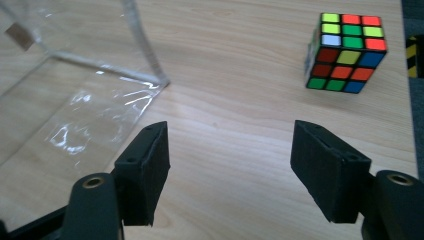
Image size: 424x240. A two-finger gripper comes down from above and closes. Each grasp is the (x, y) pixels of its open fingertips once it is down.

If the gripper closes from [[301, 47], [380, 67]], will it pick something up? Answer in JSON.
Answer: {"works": true}

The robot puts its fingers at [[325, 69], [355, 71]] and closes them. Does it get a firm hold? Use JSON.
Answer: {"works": false, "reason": "too_narrow"}

